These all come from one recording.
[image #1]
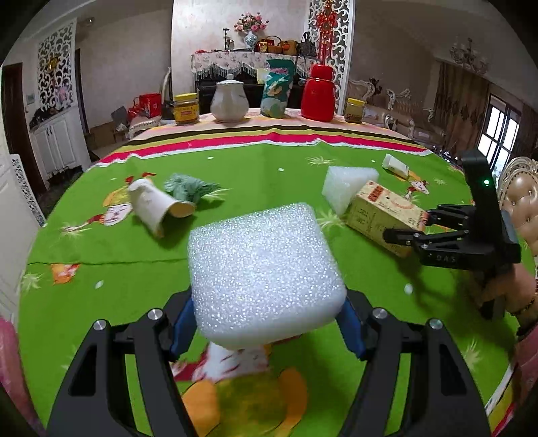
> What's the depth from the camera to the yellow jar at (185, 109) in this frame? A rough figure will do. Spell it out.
Twenty-three inches
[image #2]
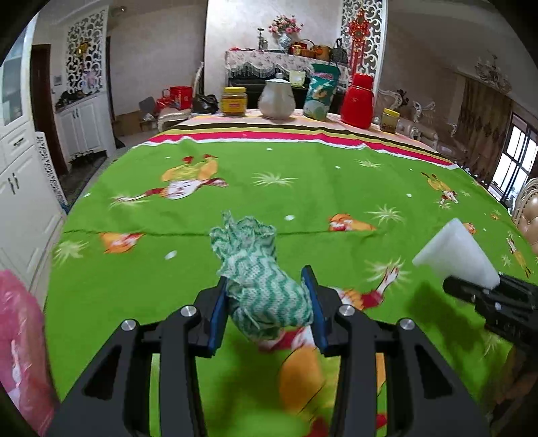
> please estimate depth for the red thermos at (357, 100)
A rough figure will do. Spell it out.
Twenty-seven inches
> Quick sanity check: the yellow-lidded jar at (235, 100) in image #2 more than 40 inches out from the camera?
No
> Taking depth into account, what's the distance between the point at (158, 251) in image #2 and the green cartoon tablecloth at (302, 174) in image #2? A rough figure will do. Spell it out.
Ten inches
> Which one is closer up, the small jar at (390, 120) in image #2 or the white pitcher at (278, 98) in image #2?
The white pitcher
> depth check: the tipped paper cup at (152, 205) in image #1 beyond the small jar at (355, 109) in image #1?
No
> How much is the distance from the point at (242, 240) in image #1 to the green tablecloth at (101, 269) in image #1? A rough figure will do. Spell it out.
Eight inches
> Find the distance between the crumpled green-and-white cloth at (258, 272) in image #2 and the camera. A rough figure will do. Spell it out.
Four inches
